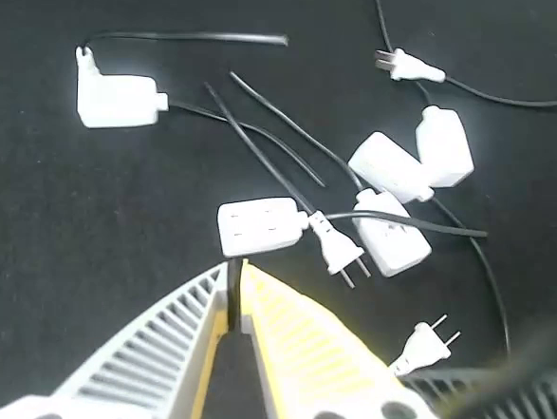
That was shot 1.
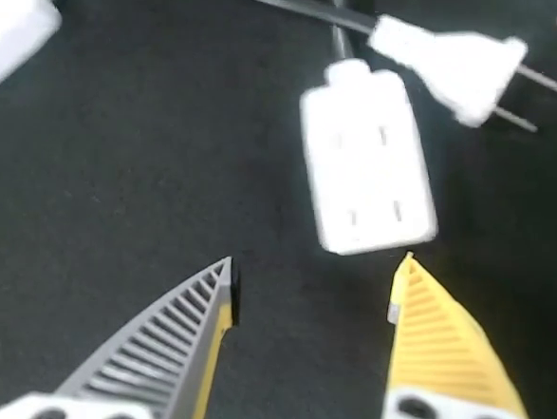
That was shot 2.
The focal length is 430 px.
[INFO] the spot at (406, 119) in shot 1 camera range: 12.9 inches
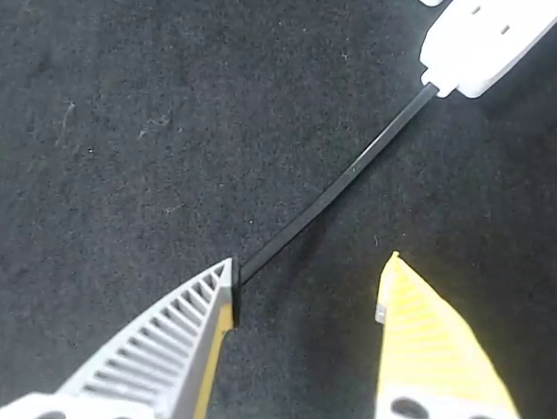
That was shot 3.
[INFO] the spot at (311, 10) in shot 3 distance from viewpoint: 7.0 inches
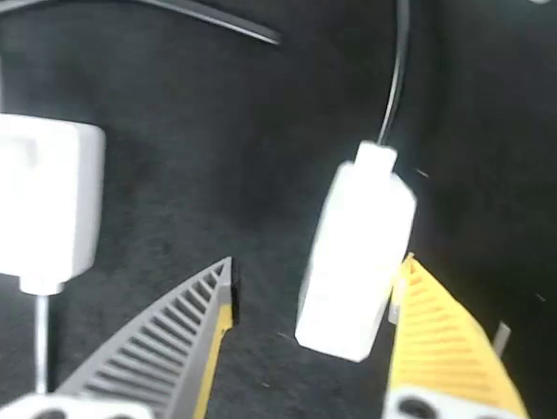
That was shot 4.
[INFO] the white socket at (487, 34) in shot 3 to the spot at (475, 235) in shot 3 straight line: 2.6 inches
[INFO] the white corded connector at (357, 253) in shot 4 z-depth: 4.6 inches
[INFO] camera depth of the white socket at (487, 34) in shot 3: 5.8 inches
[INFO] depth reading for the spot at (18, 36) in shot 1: 12.0 inches
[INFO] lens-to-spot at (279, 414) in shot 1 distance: 3.1 inches
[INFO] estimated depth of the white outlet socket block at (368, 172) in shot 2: 4.8 inches
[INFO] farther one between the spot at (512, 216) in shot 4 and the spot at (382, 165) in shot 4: the spot at (512, 216) in shot 4
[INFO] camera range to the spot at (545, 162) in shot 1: 13.1 inches
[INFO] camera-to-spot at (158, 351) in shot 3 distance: 3.6 inches
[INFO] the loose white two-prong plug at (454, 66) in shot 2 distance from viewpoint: 4.8 inches
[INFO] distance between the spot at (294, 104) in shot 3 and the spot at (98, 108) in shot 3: 3.3 inches
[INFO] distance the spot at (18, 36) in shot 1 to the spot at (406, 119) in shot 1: 11.4 inches
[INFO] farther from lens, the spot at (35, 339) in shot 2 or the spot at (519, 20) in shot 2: the spot at (35, 339) in shot 2
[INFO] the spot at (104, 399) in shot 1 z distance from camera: 2.9 inches
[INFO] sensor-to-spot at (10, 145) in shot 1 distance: 11.0 inches
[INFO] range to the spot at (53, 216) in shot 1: 10.6 inches
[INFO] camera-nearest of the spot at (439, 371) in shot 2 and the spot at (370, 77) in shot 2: the spot at (439, 371) in shot 2
